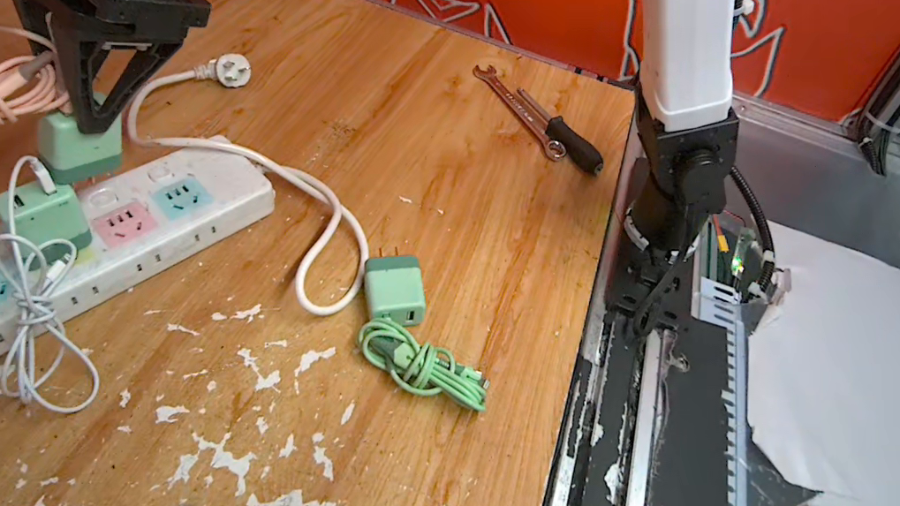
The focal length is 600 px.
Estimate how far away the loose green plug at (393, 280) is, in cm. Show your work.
Actual span ~ 4.8 cm
Endpoints: (391, 256), (397, 322)
Apparent span = sqrt((397 - 391)**2 + (322 - 256)**2) = 66 px
Depth = focal length * actual span / apparent span = 600 * 4.8 / 66 = 43.6 cm
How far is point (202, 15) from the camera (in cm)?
34.9
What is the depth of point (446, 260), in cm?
50.1
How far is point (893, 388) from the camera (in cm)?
49.4
